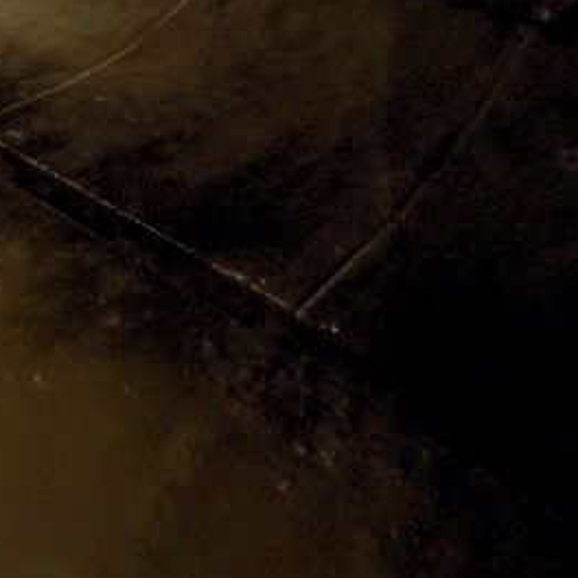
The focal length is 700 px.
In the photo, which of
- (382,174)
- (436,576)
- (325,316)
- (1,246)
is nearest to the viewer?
(436,576)

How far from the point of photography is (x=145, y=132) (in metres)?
2.10

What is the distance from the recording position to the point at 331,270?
1.70 metres

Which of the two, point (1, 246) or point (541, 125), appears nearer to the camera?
point (1, 246)

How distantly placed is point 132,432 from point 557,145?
4.51ft

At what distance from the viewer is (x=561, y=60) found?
2.12 m

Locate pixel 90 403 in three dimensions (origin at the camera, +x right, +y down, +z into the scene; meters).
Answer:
(-0.41, 0.22, 1.49)

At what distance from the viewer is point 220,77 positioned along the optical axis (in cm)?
232

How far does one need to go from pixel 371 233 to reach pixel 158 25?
1328 millimetres

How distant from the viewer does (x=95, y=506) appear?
1.32 meters

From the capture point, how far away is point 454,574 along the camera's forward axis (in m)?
1.33

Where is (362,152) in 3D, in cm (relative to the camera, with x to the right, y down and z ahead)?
(21, -41, 204)

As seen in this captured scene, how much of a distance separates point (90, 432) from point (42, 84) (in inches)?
54.4

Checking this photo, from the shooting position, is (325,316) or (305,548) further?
(325,316)

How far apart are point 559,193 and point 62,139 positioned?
1422 millimetres

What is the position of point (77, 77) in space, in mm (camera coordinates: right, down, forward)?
(-749, -750, 2328)

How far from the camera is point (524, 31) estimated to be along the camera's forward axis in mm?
2190

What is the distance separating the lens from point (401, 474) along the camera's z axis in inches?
57.6

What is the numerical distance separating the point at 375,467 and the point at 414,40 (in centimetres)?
144

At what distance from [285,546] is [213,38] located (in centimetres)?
178

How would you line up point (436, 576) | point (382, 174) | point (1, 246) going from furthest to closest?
point (382, 174)
point (1, 246)
point (436, 576)

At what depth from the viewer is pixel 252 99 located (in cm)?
223
